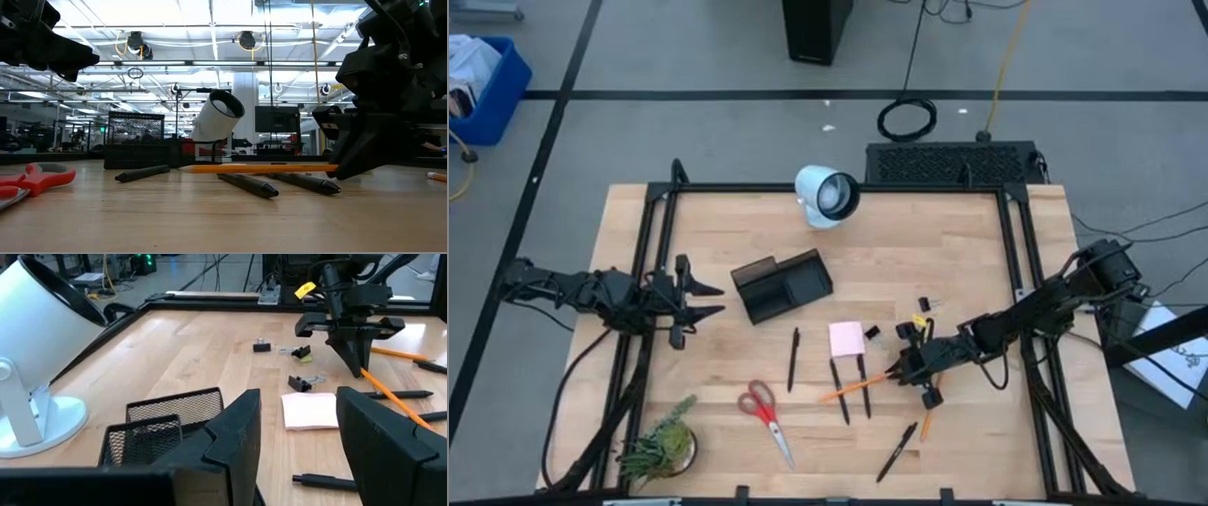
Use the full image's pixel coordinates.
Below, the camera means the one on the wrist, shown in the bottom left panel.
The straight-line distance between the gripper tips and the organizer @ (157,424) is seventeen centimetres.
